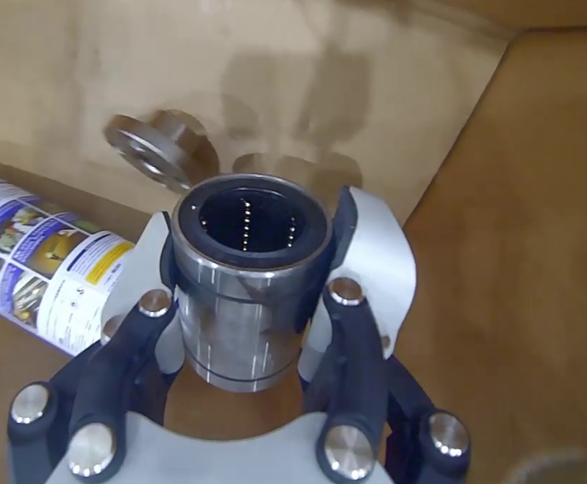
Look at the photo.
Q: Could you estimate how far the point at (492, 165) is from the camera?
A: Approx. 150 mm.
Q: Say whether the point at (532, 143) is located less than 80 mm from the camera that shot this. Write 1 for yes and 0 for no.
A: 0
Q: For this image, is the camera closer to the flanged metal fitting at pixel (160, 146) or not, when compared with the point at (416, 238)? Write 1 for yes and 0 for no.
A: 1
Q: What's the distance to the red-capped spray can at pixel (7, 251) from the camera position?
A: Approx. 142 mm.
